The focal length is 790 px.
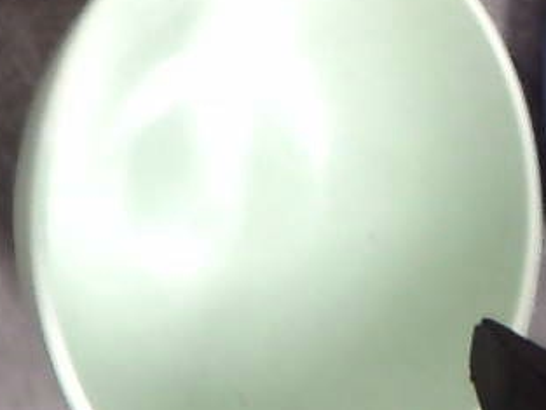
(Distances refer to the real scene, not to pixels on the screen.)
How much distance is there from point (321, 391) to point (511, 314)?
0.053m

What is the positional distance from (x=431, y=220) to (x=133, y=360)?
9.2cm

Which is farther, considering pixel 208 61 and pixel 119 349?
pixel 208 61

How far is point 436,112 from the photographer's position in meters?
0.222

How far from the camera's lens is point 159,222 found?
208mm

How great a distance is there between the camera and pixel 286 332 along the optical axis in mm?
222

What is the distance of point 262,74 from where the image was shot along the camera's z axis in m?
0.223

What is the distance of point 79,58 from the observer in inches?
5.60

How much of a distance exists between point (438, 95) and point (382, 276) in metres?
0.053

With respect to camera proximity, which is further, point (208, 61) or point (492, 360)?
point (208, 61)

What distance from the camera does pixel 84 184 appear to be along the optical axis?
191mm

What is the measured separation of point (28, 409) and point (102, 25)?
0.098 meters

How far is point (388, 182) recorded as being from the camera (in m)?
0.231

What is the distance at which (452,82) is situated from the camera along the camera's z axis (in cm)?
21.7

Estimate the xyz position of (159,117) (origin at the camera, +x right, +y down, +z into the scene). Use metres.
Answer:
(-0.031, -0.024, 0.212)

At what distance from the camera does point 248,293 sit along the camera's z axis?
8.76 inches

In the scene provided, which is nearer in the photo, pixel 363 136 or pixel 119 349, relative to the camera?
pixel 119 349

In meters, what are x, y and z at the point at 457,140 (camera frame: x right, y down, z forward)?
(0.050, -0.018, 0.222)

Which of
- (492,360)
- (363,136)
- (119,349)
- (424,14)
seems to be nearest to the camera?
(492,360)

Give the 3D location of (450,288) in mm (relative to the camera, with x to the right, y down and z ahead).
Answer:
(47, 22, 222)

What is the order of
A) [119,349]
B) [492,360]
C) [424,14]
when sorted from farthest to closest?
1. [424,14]
2. [119,349]
3. [492,360]

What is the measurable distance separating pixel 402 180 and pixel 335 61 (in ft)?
0.127
